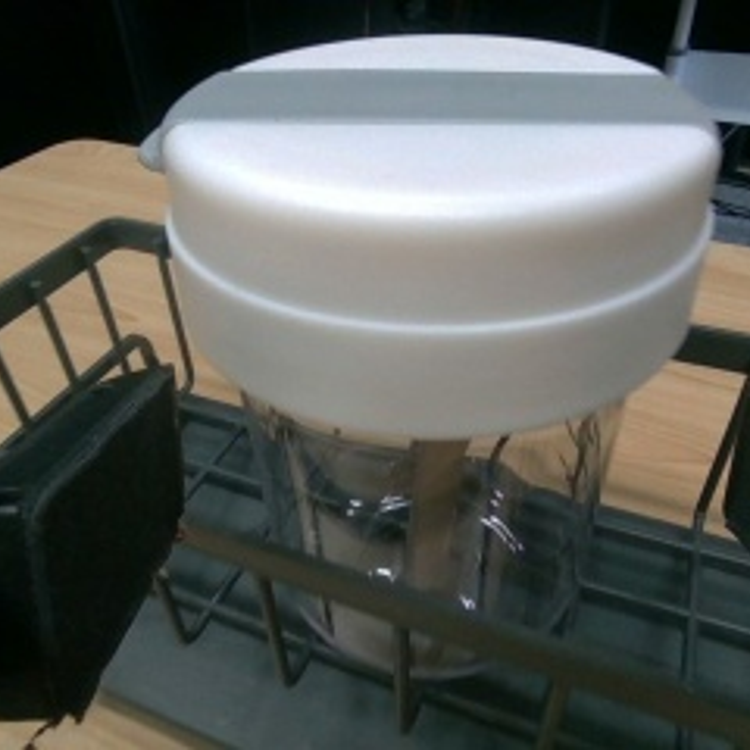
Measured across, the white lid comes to 41 mm.
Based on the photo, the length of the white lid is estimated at 69 mm.
